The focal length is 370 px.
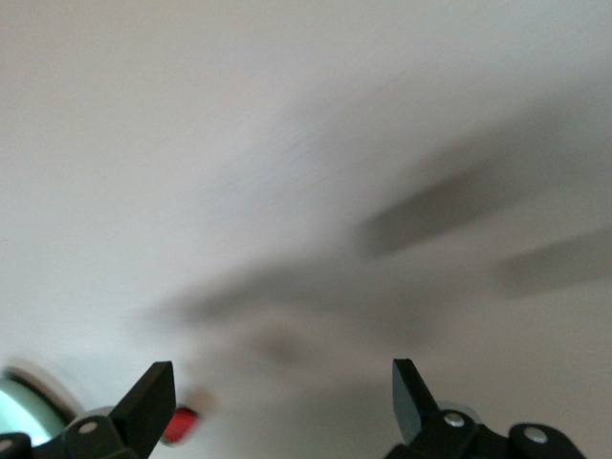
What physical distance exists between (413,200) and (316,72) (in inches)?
2.99

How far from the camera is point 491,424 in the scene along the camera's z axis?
0.699ft

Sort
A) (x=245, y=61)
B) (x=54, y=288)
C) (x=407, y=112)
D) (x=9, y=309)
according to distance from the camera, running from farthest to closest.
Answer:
(x=9, y=309)
(x=54, y=288)
(x=245, y=61)
(x=407, y=112)

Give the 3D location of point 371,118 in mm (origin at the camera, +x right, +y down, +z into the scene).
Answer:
(29, -52, 171)

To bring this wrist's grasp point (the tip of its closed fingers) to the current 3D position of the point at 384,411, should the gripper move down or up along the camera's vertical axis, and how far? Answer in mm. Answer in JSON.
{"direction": "down", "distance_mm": 61}

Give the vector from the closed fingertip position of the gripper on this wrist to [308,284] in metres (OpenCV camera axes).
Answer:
(0.011, -0.027, 0.064)

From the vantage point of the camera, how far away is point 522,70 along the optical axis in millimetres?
140

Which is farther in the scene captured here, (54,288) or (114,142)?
(54,288)

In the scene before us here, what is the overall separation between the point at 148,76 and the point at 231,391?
0.248 meters

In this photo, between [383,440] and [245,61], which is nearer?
[245,61]

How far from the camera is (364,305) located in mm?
217

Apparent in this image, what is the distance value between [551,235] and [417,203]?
0.192 ft

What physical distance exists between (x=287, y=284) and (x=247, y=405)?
14.2 centimetres

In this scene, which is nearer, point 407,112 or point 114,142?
point 407,112

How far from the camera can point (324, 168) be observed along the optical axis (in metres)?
0.191

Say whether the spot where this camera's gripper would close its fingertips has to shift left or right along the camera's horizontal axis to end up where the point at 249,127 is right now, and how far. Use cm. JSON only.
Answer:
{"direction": "left", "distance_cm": 2.1}

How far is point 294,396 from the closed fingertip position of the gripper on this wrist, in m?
0.133

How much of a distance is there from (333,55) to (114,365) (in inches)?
14.76

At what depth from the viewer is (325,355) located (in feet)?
0.811

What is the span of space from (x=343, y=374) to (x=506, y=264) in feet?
0.426

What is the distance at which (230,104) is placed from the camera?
19.8 centimetres

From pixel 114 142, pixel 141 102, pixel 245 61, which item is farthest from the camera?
pixel 114 142

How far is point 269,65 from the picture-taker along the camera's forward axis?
181 millimetres

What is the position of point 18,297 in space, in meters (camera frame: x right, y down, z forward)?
(-0.322, 0.074, 0.408)

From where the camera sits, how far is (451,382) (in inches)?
8.41

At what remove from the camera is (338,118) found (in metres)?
0.177

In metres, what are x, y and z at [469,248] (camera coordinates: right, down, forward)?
(0.077, 0.008, 0.177)
